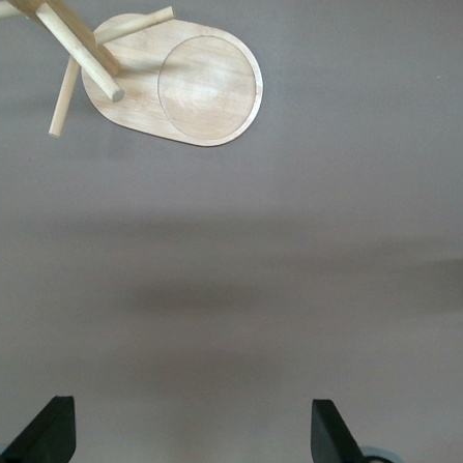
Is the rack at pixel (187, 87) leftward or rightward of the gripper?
left
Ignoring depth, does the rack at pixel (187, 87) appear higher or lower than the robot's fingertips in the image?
higher
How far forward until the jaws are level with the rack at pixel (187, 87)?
350 mm
